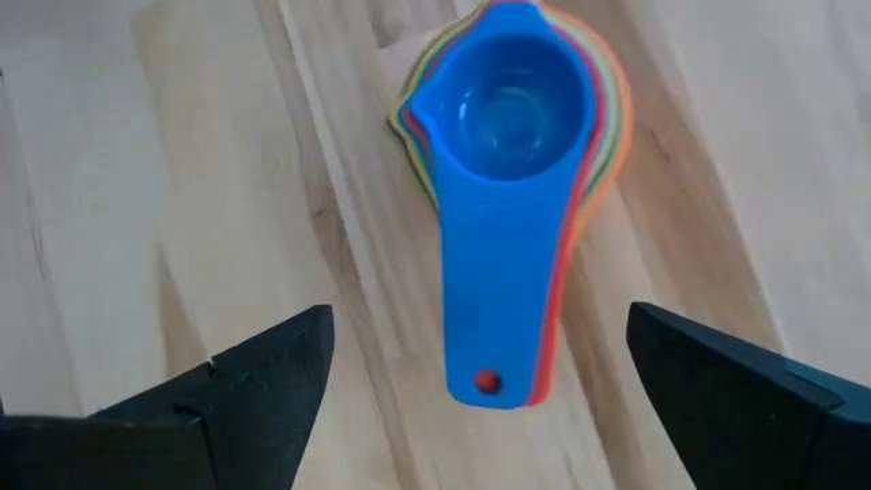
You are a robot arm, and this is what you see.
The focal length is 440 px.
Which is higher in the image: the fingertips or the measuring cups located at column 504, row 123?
the measuring cups located at column 504, row 123

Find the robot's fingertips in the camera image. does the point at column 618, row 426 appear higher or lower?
lower

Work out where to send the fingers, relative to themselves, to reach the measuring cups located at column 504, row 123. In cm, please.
1.0 cm right / 4.2 cm up / 5.9 cm forward

